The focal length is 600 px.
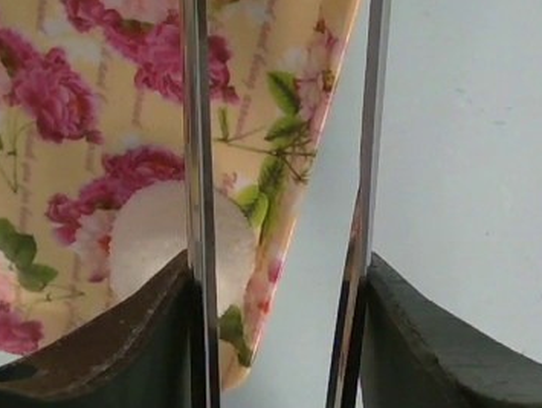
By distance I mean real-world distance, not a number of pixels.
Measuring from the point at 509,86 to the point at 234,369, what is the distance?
6.19 inches

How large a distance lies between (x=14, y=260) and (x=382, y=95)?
165 millimetres

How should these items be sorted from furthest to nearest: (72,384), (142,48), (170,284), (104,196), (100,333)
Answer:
(104,196) → (142,48) → (170,284) → (100,333) → (72,384)

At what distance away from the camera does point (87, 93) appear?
215 millimetres

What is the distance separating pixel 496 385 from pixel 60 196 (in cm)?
20.1

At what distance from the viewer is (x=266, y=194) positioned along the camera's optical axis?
9.03 inches

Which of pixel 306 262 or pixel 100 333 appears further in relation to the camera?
pixel 306 262

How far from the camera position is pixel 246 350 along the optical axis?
249mm

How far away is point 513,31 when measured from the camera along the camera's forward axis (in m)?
0.20

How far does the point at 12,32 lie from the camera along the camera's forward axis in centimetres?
20.7

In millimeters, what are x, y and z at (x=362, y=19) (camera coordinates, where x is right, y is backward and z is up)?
(30, -196, 61)

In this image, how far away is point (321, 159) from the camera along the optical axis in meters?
0.22

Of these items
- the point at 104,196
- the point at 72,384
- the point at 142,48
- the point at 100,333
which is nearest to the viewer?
the point at 72,384

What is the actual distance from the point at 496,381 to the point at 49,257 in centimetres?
21.5

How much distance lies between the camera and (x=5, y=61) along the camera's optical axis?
212 mm

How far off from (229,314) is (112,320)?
6.31 inches

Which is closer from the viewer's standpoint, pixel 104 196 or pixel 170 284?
pixel 170 284

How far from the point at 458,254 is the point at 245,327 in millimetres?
92

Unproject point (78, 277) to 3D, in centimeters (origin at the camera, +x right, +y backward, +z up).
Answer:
(-8.1, -25.3, -3.1)

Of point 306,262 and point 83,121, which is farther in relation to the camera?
point 306,262

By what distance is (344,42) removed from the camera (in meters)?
0.19

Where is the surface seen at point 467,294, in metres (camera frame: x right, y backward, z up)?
(0.081, -0.245, -0.037)

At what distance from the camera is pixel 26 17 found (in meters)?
0.20
